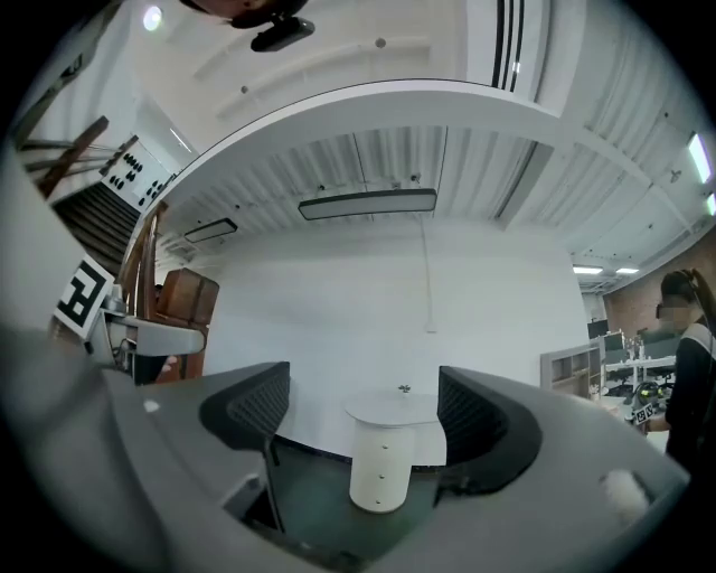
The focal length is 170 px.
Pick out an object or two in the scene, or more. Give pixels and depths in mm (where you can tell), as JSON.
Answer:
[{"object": "white desktop", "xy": [402, 405], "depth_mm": 954}, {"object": "white wall", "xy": [369, 313], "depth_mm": 1516}, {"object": "person", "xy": [684, 359]}, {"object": "white round drawer pedestal", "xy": [394, 458]}]

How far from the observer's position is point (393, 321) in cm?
145.1

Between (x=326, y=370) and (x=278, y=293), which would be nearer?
(x=326, y=370)

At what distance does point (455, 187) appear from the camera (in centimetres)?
134.3

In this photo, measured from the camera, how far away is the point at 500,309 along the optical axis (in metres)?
1.281

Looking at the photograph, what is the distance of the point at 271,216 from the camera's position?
1910 mm

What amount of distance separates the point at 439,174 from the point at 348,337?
5.487ft

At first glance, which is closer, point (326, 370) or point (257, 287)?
point (326, 370)

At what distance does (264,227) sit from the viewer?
213.9 cm

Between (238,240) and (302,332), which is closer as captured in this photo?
(302,332)

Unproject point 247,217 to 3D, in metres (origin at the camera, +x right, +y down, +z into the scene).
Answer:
(-1.516, -0.888, 1.909)

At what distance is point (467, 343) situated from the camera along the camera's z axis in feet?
4.118

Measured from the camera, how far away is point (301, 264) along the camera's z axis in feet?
6.157

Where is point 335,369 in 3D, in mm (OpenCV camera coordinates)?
(-235, 761, 1388)

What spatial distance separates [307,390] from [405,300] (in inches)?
48.44

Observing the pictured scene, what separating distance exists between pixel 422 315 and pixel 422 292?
0.208 metres

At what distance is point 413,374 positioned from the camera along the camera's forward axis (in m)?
1.258

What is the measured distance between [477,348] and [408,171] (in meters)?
1.636
